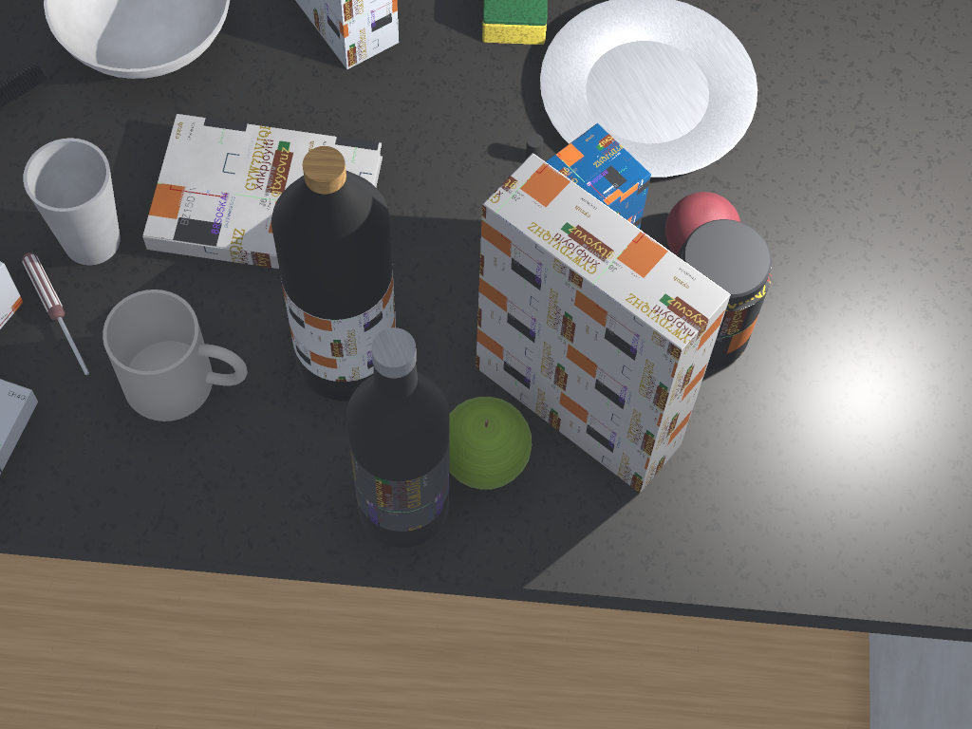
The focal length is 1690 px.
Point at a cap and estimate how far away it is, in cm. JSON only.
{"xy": [534, 145], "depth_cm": 152.9}
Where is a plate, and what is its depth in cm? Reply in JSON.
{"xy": [651, 83], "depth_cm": 159.2}
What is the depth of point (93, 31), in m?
1.598
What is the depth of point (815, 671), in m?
2.144
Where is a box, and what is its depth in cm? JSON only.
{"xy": [591, 321], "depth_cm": 123.4}
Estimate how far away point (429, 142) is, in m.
1.563
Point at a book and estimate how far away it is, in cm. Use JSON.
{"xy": [234, 186], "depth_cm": 151.1}
